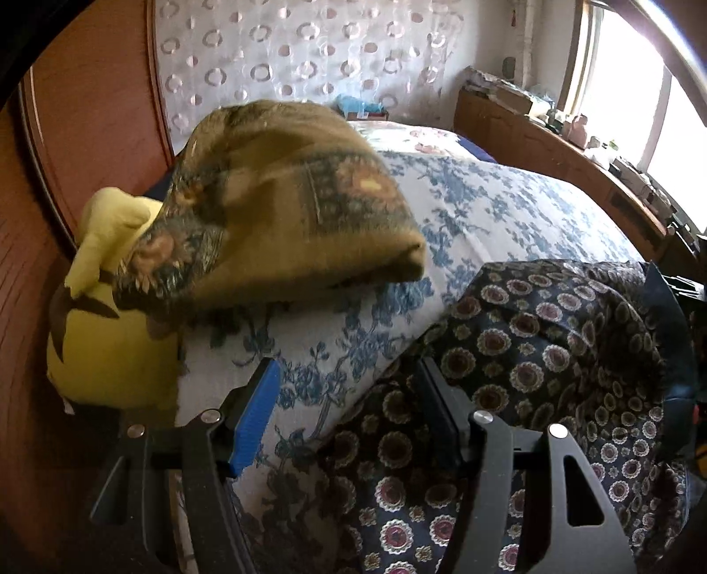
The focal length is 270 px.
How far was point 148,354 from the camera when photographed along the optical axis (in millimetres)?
286

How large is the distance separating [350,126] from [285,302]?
0.205 meters

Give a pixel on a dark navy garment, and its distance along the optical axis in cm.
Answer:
(553, 353), 10.0 cm

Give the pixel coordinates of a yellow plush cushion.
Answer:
[111,345]

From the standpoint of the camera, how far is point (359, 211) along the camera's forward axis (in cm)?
14.5

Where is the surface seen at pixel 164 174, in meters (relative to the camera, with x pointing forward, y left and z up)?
(0.828, 0.718, 0.488)

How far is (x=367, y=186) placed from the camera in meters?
0.160

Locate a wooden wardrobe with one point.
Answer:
(89,111)

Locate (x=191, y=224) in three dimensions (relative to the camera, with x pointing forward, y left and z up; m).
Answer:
(0.158, 0.103, 0.049)

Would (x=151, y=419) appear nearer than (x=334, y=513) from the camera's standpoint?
No

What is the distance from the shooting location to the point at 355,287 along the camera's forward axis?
0.178 m

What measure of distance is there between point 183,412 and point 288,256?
0.328 feet

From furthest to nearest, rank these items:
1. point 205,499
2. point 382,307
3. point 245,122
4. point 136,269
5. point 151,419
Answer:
point 151,419 > point 245,122 > point 382,307 > point 136,269 > point 205,499

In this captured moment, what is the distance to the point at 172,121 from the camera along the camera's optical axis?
1.368 metres

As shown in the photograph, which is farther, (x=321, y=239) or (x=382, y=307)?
(x=382, y=307)

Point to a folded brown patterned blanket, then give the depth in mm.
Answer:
(287,212), 147 mm

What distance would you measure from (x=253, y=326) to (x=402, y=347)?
0.087 meters

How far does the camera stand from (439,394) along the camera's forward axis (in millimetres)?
84

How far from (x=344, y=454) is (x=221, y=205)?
7.00 inches

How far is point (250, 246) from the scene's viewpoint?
0.448ft

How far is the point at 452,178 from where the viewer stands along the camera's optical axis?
0.290 metres
